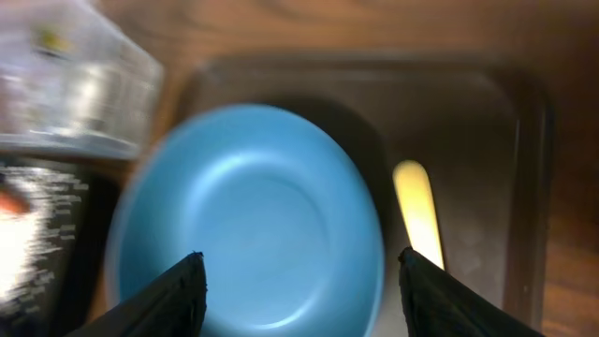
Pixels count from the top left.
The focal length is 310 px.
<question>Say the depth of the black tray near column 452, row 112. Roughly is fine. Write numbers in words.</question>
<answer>Nine inches</answer>
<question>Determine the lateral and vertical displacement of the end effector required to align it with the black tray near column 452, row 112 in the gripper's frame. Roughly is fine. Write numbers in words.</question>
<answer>Right four inches and up one inch</answer>
